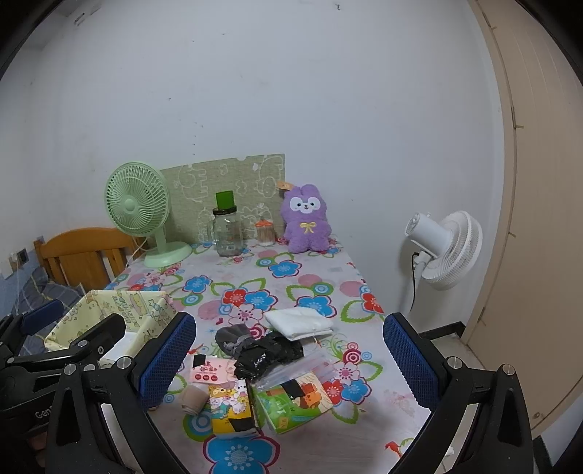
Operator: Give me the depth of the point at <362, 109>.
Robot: I'd say 62.5 centimetres.
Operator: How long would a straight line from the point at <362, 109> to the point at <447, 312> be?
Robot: Roughly 112.0 centimetres in a straight line.
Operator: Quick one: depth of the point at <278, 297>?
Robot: Roughly 45.1 centimetres.
